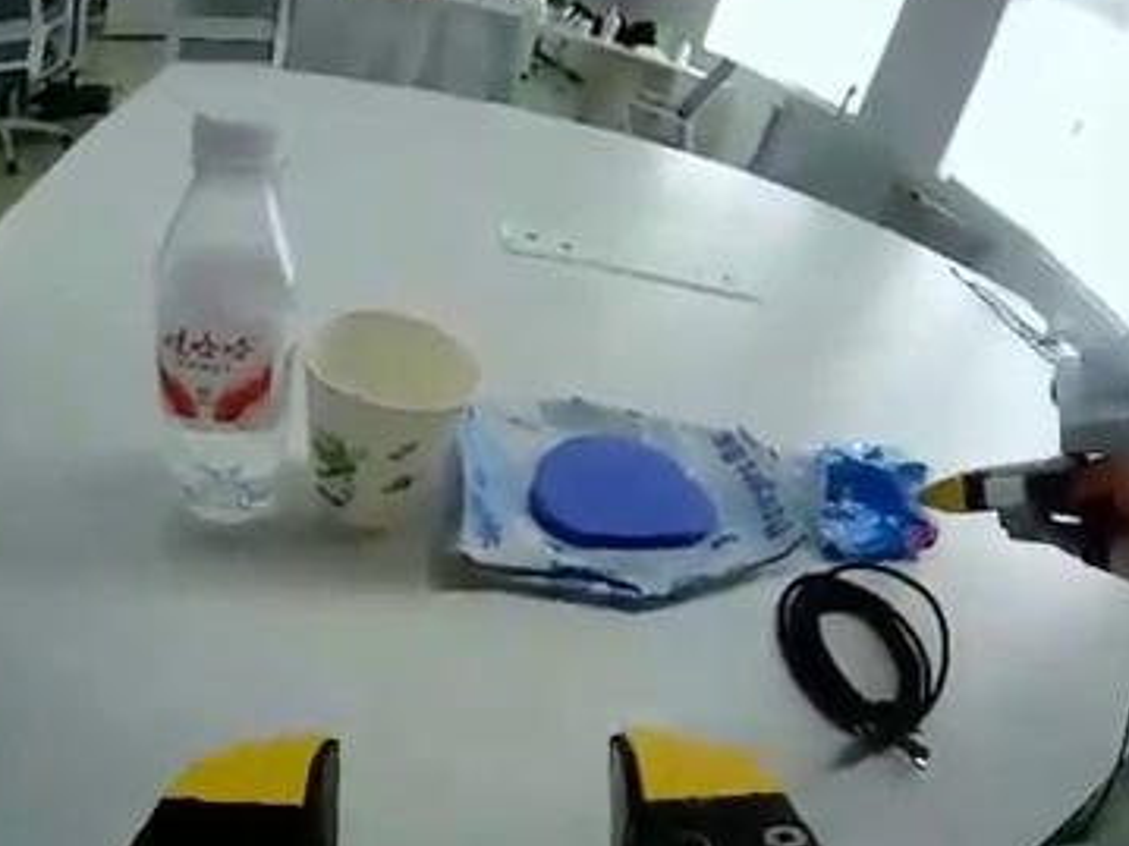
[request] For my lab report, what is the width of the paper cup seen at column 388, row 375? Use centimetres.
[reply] I'd say 5.9cm.
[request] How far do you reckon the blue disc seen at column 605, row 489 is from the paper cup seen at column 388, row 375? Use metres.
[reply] Roughly 0.134m in a straight line.
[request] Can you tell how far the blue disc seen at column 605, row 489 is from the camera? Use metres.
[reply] The depth is 0.348m.
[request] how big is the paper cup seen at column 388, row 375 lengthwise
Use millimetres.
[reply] Around 96mm, longest side.
